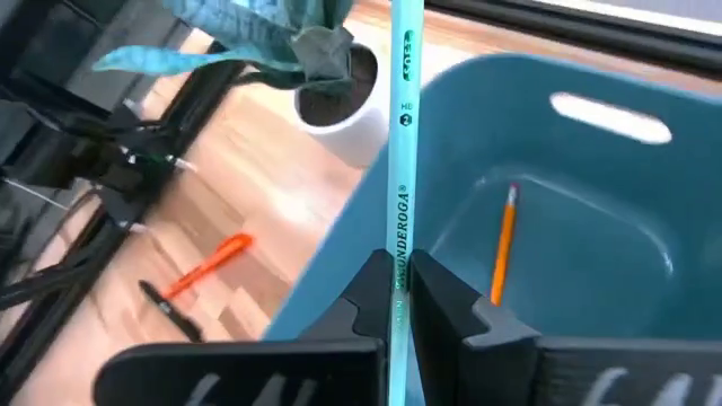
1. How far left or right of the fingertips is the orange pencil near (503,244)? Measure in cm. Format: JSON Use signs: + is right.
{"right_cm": 9.5}
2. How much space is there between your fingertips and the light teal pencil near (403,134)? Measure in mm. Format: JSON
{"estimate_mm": 39}
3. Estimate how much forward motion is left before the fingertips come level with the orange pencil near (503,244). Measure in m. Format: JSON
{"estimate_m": 0.162}
